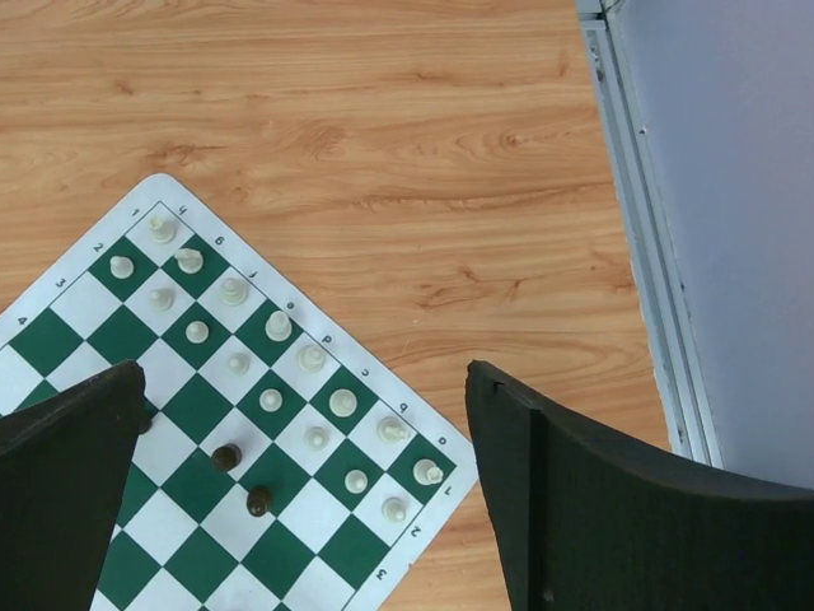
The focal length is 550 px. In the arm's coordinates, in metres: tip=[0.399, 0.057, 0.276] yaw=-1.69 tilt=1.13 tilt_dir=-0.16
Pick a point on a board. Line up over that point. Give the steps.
Board: pixel (317, 556)
Spot straight below the gripper: (288, 419)
Gap right in the picture ~ 0.022 m
Gap up in the picture ~ -0.093 m
Picture right, in the arm's axes = (cos(yaw), sin(yaw)) = (cos(-1.69), sin(-1.69)) = (-0.119, -0.993)
Picture up, in the arm's axes = (-sin(yaw), cos(yaw)) = (0.993, -0.119)
Move = gap right * picture right + gap up * picture up = 0.022 * (-0.119, -0.993) + (-0.093) * (0.993, -0.119) = (-0.095, -0.011) m
New position = tip + move = (0.399, 0.057) + (-0.095, -0.011) = (0.304, 0.046) m
Length of the move = sqrt((-0.095)**2 + (-0.011)**2) = 0.096 m
Lined up already (within 0.02 m)? 0.096 >= 0.02, so no
